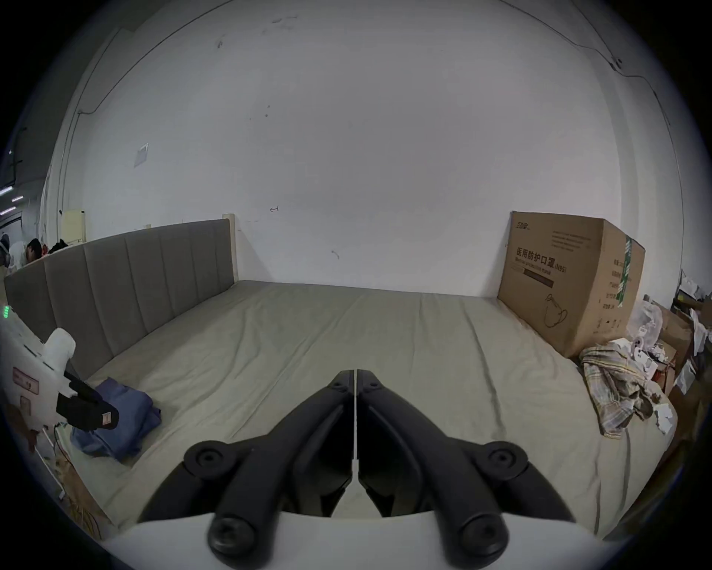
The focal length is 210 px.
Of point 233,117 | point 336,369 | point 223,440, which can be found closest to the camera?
point 223,440

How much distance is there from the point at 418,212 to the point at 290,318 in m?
0.744

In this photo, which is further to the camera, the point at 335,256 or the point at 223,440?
the point at 335,256

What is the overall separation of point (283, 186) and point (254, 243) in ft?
1.140

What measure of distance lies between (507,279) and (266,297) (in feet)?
3.989

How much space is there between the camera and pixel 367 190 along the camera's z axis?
3.073 ft

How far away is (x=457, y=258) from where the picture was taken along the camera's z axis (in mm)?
1003

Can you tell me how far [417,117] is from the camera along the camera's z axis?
0.790 m

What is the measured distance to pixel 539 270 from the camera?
69.5 centimetres

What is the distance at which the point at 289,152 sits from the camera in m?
0.892

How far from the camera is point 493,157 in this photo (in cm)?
81.1

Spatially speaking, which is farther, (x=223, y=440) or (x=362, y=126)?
(x=362, y=126)

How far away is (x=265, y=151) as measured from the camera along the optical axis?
2.927 feet

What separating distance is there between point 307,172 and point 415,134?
560 millimetres

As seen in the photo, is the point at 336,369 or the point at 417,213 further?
the point at 417,213

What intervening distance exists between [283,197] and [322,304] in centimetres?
58.4

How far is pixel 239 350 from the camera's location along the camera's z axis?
0.505 meters

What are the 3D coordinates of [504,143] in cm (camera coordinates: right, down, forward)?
(79.2, -75.3, 76.9)

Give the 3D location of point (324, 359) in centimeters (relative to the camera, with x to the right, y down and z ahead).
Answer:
(-8.1, 19.0, 51.4)

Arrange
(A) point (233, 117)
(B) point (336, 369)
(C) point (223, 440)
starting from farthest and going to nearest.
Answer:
(A) point (233, 117), (B) point (336, 369), (C) point (223, 440)

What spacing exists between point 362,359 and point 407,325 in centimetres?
25.5

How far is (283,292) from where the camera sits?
951 millimetres

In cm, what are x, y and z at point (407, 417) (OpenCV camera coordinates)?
(1.9, 4.9, 6.8)
